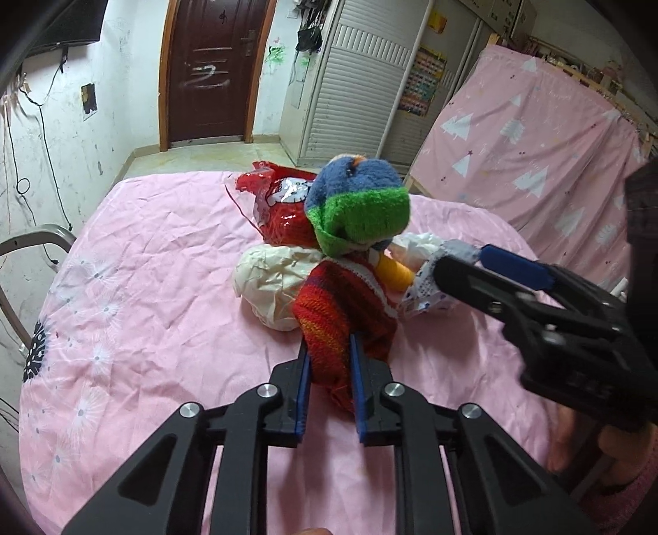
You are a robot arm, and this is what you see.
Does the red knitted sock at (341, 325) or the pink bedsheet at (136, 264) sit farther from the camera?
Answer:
Of the red knitted sock at (341, 325) and the pink bedsheet at (136, 264), the more remote from the camera is the pink bedsheet.
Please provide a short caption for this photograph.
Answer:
Gripper reaching toward a pile on pink fabric
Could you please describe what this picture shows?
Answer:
A black gripper extends toward a pile of knitted fabric, a shiny red wrapper and other crumpled items on a pink-covered surface, with another black gripper at the right and a brown door and a pale wardrobe in the background.
